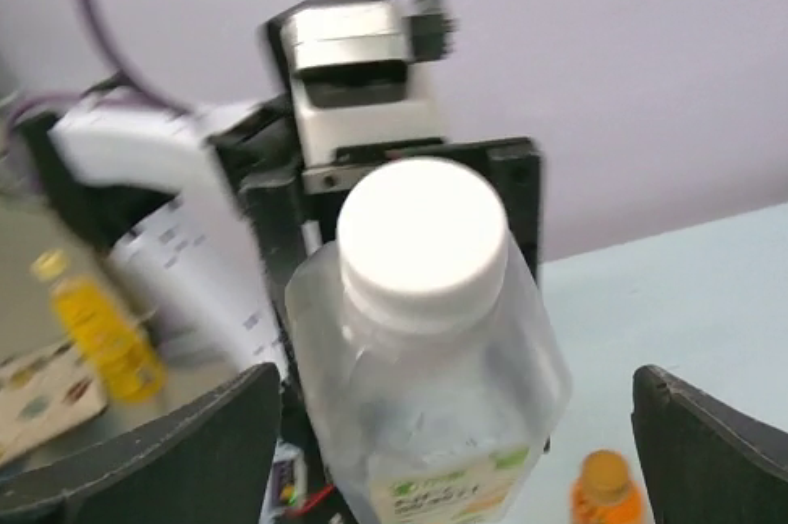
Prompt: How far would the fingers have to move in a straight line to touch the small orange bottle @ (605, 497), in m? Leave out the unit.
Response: 0.395

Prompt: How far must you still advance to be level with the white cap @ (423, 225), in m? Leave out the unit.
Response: 0.027

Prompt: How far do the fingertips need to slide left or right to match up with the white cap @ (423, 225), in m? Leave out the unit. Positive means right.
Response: -0.007

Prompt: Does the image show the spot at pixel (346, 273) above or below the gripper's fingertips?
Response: above

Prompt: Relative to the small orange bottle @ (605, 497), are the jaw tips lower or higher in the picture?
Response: higher

